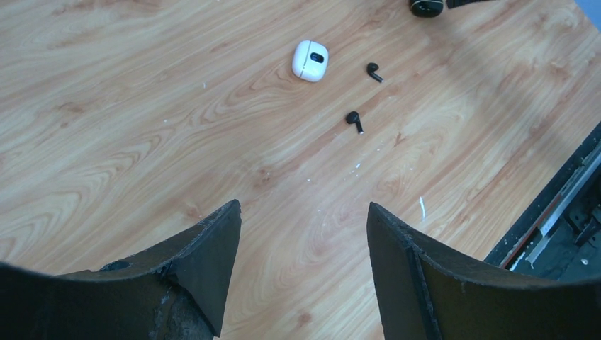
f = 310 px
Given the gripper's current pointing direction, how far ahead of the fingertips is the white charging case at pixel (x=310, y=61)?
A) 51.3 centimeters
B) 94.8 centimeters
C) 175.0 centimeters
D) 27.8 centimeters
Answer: D
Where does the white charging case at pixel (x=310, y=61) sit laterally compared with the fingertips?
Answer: right: 0.6 centimeters
